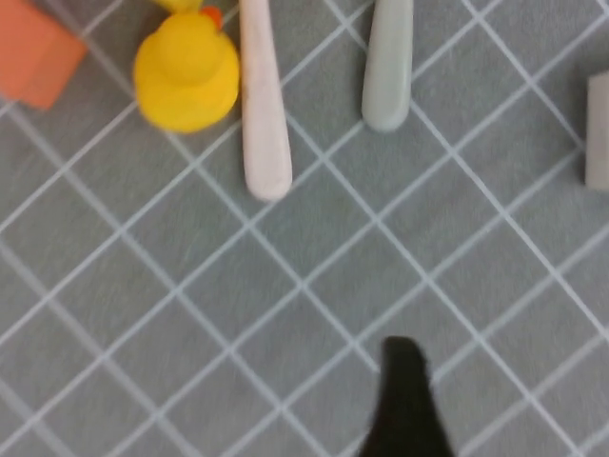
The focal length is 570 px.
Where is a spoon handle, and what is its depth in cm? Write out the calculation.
Position in the image: (264, 106)
Edge pixels: (241, 101), (283, 99)
Size in the image = √((283 - 241)² + (101 - 99)²) = 42 px
True size ≈ 2.1 cm
Distance = focal length × true size / size in the image = 570 × 2.1 / 42 = 28.5 cm
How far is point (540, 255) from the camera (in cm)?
29.7
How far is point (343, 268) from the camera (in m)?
0.300
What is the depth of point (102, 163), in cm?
30.1
